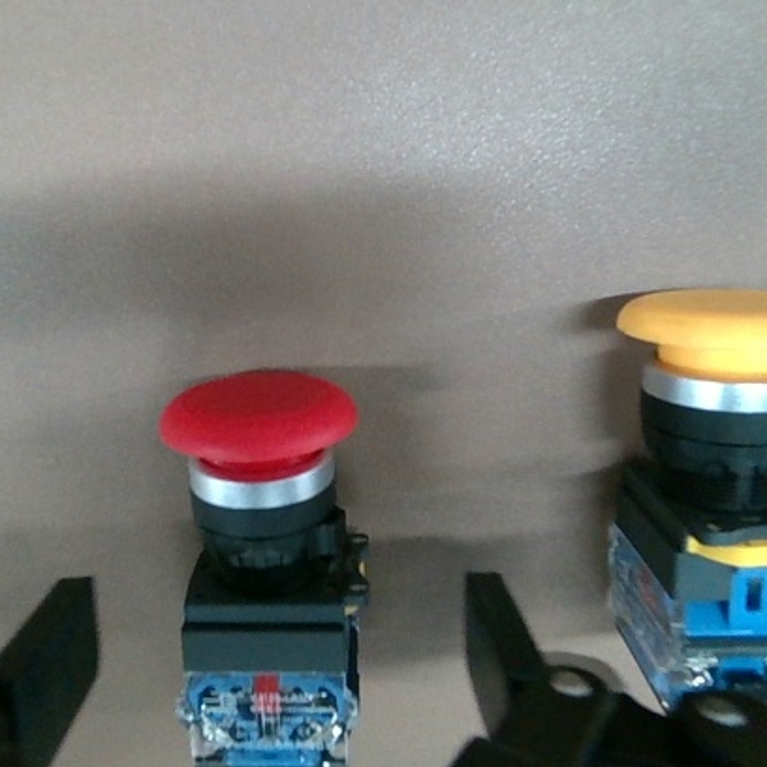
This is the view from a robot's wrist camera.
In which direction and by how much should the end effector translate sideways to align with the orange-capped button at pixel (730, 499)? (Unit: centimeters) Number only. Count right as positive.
+8.5
